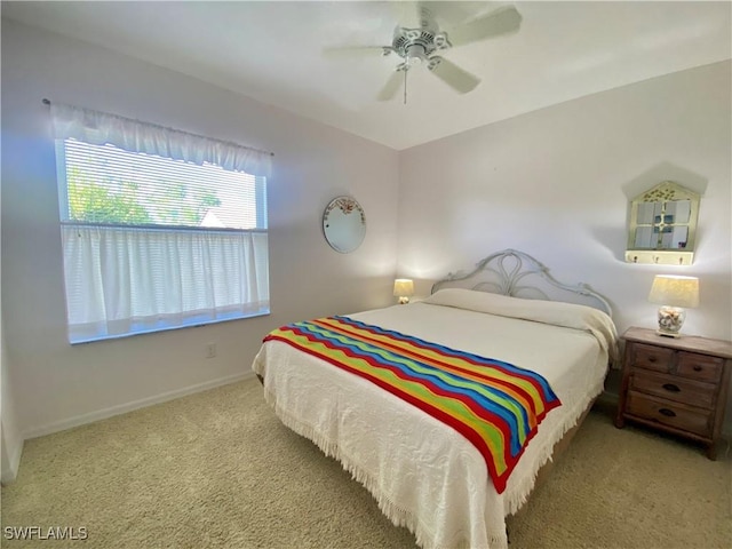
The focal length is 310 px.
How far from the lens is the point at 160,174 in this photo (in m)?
2.38

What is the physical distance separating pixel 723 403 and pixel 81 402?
4.22 m

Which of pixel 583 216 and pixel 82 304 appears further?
pixel 583 216

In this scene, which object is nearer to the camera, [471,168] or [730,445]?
[730,445]

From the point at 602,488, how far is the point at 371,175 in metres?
3.48

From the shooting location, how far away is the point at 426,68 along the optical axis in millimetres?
2221

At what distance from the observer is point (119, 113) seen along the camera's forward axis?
86.7 inches

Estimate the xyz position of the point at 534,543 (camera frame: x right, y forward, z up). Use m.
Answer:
(0.74, 1.35, -1.19)

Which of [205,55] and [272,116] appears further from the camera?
[272,116]

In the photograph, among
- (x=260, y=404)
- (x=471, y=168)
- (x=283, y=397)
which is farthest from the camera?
(x=471, y=168)

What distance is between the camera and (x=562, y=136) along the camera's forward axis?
2807 millimetres

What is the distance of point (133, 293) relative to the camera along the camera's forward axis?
2309 millimetres

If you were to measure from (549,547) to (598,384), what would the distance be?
1.30m

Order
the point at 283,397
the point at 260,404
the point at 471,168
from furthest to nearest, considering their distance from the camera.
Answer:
the point at 471,168 > the point at 260,404 > the point at 283,397

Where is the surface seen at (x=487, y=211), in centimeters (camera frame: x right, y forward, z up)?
(132, 334, 69)

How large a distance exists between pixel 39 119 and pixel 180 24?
108cm

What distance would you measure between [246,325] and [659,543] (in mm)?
3013

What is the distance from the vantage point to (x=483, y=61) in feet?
7.09

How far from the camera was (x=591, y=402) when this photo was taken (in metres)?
2.14

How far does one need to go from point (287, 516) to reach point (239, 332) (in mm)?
1773

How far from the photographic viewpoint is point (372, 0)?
1646 millimetres

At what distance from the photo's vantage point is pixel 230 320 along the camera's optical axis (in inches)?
112

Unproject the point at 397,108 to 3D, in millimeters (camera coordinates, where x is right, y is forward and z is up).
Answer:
(301, 2936, 1590)
